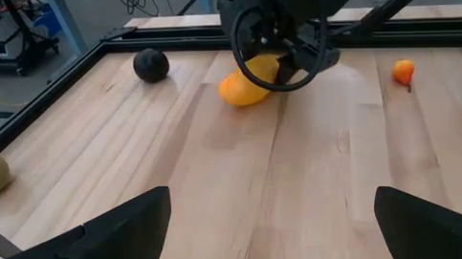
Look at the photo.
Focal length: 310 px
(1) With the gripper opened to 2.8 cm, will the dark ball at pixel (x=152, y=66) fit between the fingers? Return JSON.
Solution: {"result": false}
